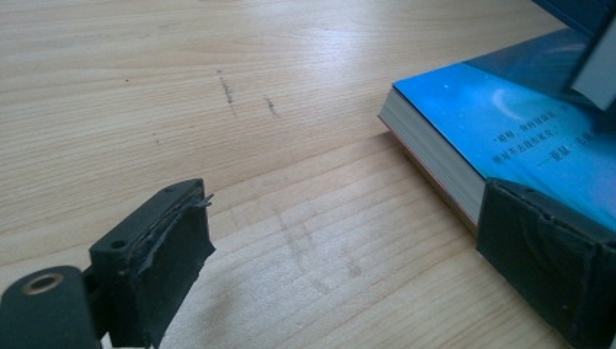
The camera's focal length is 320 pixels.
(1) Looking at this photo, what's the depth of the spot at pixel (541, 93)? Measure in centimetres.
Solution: 16.3 centimetres
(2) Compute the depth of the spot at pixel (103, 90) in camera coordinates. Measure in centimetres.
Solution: 17.4 centimetres
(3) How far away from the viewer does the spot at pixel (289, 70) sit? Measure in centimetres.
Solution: 20.2 centimetres
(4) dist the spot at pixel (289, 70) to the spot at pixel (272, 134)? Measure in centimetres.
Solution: 5.5 centimetres
